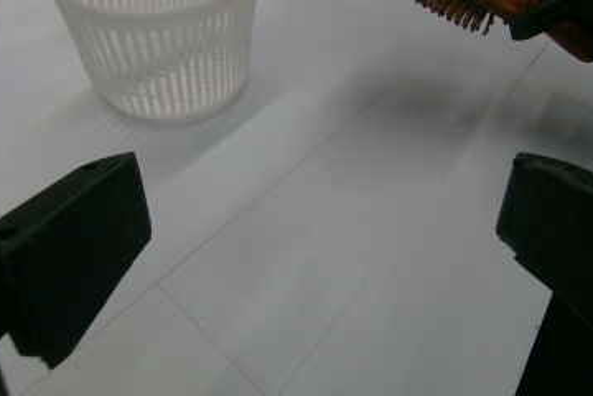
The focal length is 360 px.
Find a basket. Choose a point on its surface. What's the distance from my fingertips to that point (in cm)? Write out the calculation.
Where the fingertips would meet: at (314, 182), depth ≈ 10.8 cm
Basket: at (163, 48), depth ≈ 21.5 cm
Ahead = object depth − fingertip depth = 21.5 − 10.8 = 10.7 cm
Right of the fingertips ≈ -8.6 cm
Down from the fingertips ≈ -8.5 cm
Total distance = √(ahead² + right² + down²) = √(10.7² + (-8.6)² + (-8.5)²) = 16.1 cm
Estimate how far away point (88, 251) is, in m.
0.068
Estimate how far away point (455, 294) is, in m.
0.243
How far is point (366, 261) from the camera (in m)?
0.243
